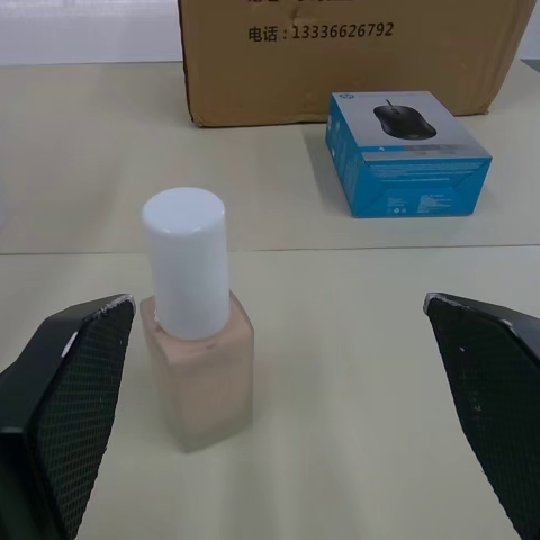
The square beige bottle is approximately 34 mm in width.
